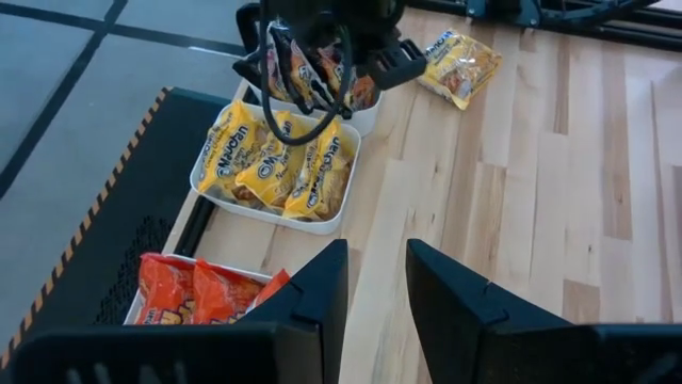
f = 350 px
The depth of pixel column 362, row 219 is 19.4 inches.
The difference in camera distance, pixel column 116, row 179 minus pixel column 422, row 43, is 30.2 inches.
Seen from the camera, pixel column 245, row 220 lies at a depth of 19.5 inches.
For pixel column 402, row 270 versus pixel column 596, row 124, the deeper object is pixel column 596, row 124.
Pixel column 487, row 261 appears at a camera distance of 18.3 inches.
The distance from pixel column 402, row 270 to pixel column 245, row 220 is 9.1 inches.
